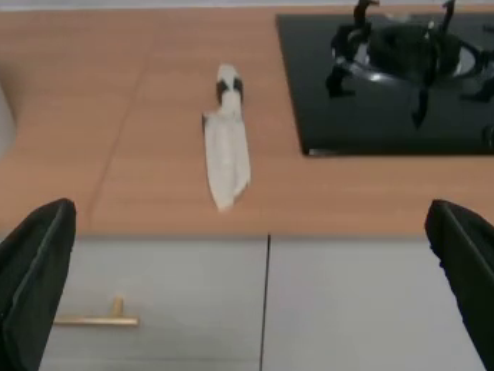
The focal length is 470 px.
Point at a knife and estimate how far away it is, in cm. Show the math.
Pixel: (225, 145)
Endpoints: (203, 139), (244, 135)
Apparent size = √((244 − 203)² + (139 − 135)²) = 41 px
Actual size ≈ 4.1 cm
Distance from the camera = focal length × actual size / apparent size = 470 × 4.1 / 41 = 47.0 cm
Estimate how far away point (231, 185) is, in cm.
40.1
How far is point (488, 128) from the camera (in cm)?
46.8
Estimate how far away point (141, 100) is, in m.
0.53
